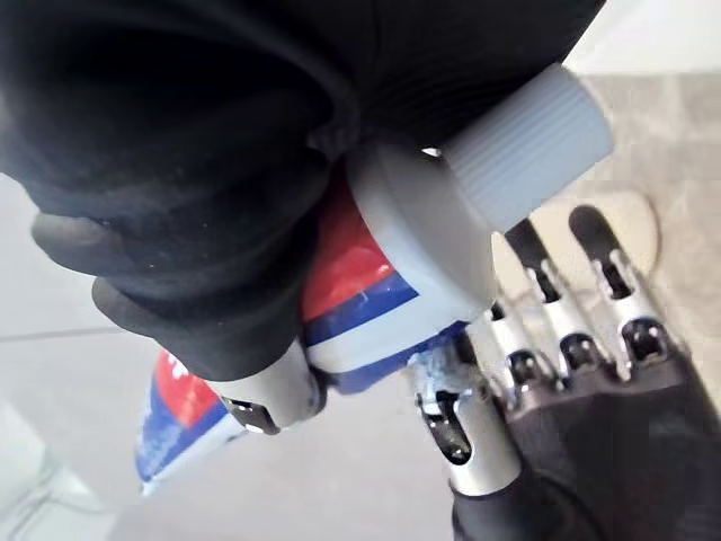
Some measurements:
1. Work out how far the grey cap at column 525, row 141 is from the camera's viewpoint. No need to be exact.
7 centimeters
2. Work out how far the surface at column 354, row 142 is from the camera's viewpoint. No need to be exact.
7 centimeters
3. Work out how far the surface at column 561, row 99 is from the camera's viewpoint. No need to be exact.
7 centimeters
